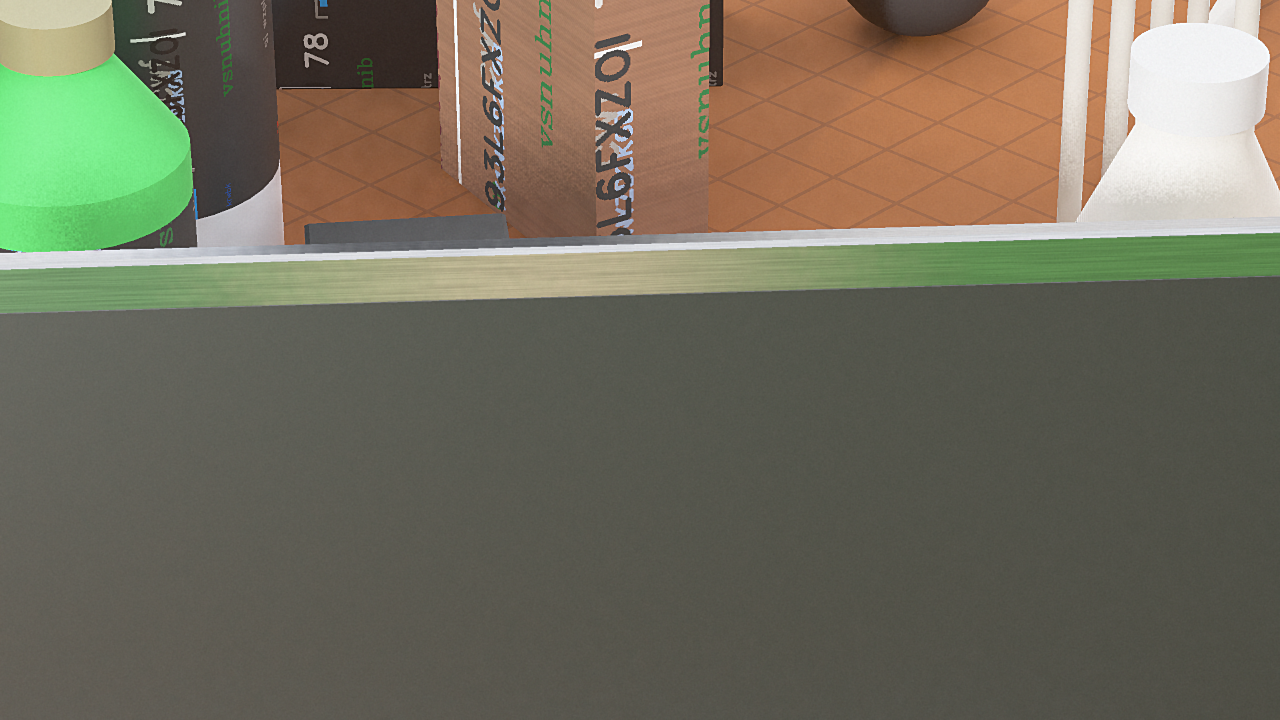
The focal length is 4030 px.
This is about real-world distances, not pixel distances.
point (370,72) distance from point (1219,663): 0.578 metres.
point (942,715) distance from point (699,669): 0.046 metres.
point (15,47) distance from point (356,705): 0.322 metres.
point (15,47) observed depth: 1.007 metres.
